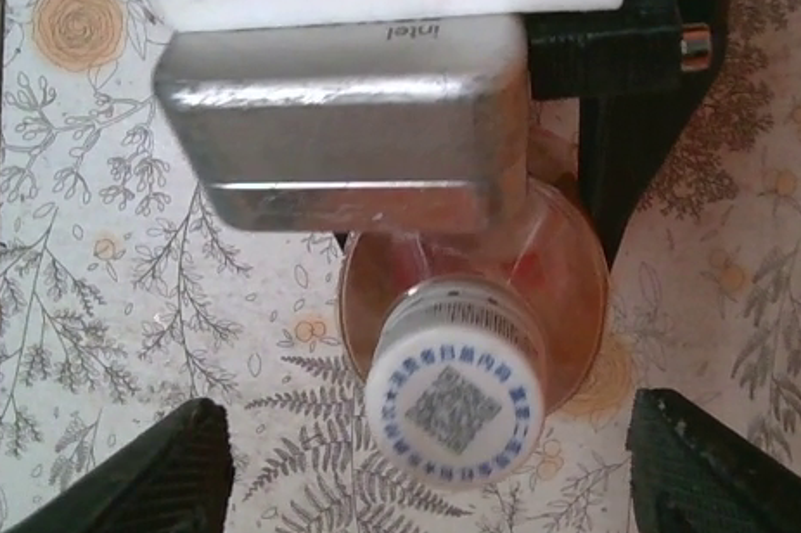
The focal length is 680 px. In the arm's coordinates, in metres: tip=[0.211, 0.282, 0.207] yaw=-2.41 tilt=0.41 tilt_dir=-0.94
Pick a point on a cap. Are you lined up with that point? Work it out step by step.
Cap: pixel (459, 404)
Going straight down, the gripper lands at: (427, 404)
Error right in the picture ≈ 0.005 m
Error up in the picture ≈ 0.000 m
Picture right, in the arm's axes = (cos(yaw), sin(yaw)) = (cos(-2.41), sin(-2.41)) = (-0.744, -0.668)
Picture up, in the arm's axes = (-sin(yaw), cos(yaw)) = (0.668, -0.744)
Move = error right × picture right + error up × picture up = 0.005 × (-0.744, -0.668) + 0.000 × (0.668, -0.744) = (-0.004, -0.003) m
Goal = tip + move = (0.211, 0.282) + (-0.004, -0.003) = (0.207, 0.279) m
Distance to move = √((-0.004)² + (-0.003)²) = 0.005 m
Lined up (within 0.02 m)? 0.005 < 0.02, so yes
